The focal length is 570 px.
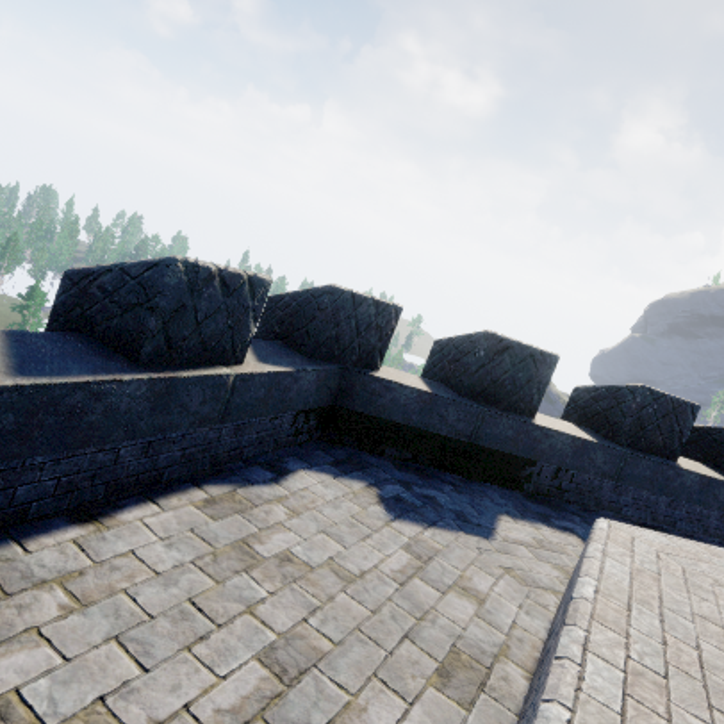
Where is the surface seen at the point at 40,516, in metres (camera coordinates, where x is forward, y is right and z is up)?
(3.97, -2.23, -1.05)

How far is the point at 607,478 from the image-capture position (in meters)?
9.31

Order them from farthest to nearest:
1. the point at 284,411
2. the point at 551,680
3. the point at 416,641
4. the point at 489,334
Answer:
the point at 489,334, the point at 284,411, the point at 416,641, the point at 551,680

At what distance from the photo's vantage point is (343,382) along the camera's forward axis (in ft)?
24.7

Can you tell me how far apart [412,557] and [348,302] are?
312 centimetres

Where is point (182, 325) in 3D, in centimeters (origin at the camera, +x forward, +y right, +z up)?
(468, -150, 32)

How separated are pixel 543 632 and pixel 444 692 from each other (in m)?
1.54

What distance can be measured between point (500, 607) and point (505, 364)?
3.99 m

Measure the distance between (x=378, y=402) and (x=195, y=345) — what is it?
3.37 metres

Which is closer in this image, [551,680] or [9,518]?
[551,680]

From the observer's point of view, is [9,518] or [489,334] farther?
[489,334]

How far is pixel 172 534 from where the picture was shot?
14.6 ft

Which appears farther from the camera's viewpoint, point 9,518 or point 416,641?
point 416,641

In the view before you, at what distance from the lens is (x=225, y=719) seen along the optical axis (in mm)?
3120

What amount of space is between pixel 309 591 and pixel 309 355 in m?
3.24

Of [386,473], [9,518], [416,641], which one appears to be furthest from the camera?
[386,473]

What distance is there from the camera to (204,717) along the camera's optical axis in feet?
10.1

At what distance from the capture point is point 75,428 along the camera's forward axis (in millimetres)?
3889

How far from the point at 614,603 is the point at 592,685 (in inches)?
41.2

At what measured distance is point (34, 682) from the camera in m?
2.85

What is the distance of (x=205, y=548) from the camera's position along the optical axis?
4.42 metres

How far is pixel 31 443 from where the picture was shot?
3618 mm

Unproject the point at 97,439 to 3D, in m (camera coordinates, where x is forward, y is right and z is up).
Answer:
(4.11, -1.92, -0.54)
